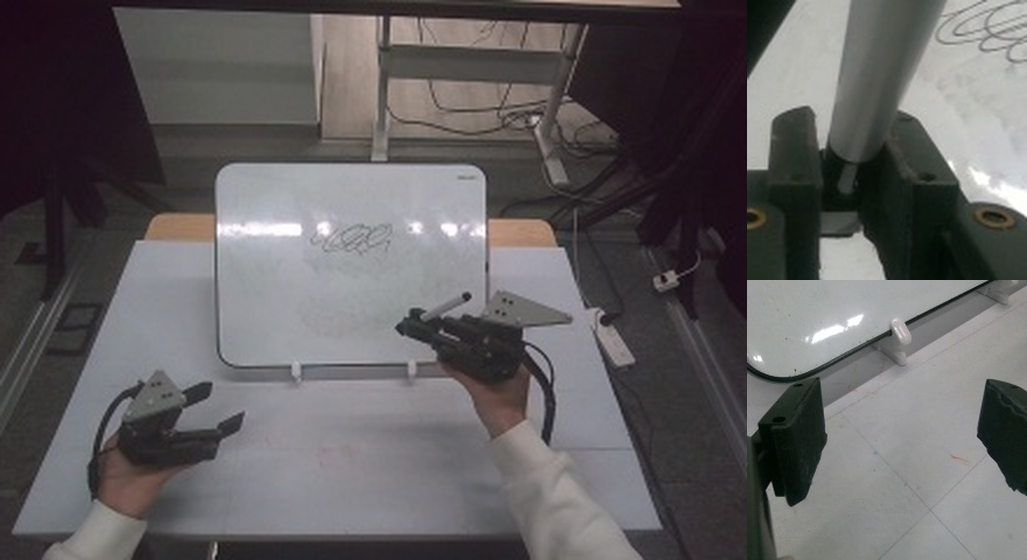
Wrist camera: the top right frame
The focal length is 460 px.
The surface at <921, 247> and the surface at <992, 96> sit about 0.18 metres from each other.
In camera coordinates, the surface at <921, 247> has a depth of 0.08 metres.
The vector from the surface at <949, 132> to the surface at <826, 109> has a length of 0.09 metres.
The distance between the lens and the surface at <960, 179> is 0.23 metres.
